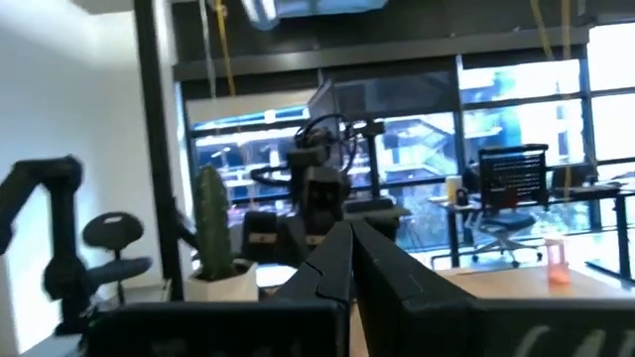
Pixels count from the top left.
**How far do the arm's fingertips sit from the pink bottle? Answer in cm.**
44.8 cm

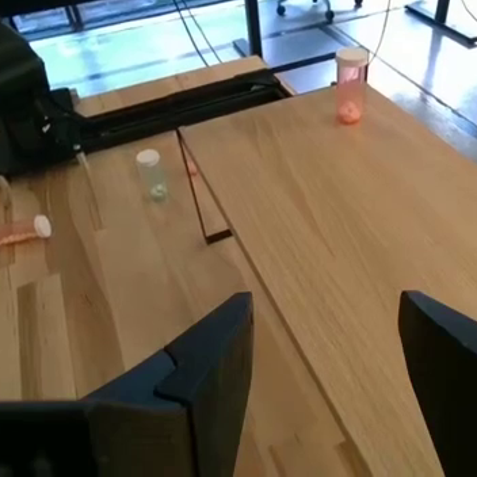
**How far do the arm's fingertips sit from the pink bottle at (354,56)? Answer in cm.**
30.3 cm

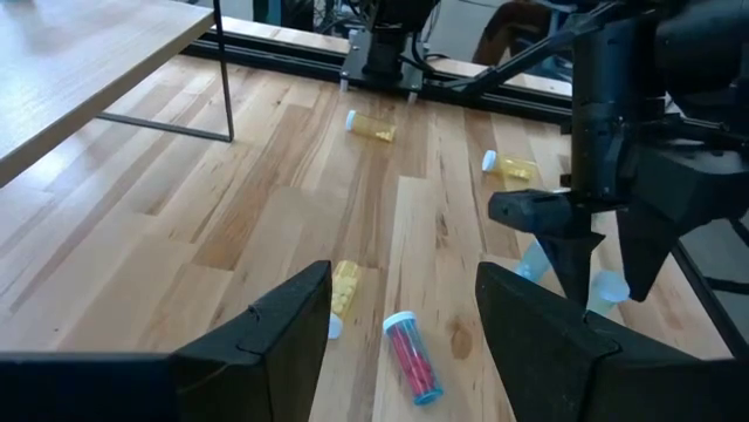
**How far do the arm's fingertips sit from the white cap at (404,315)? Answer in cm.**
18.7 cm

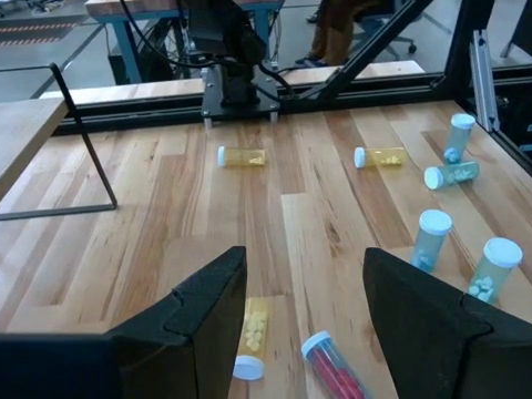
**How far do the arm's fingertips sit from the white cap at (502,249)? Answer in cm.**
24.2 cm

